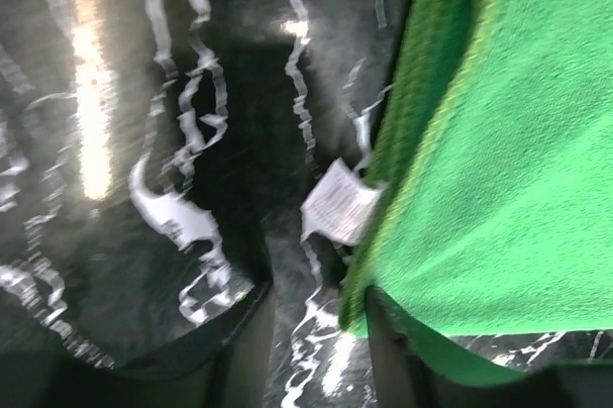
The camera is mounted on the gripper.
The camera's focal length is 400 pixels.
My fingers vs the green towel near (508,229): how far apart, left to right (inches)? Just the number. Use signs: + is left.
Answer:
-2.9
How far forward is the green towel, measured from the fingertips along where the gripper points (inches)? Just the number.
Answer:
0.8
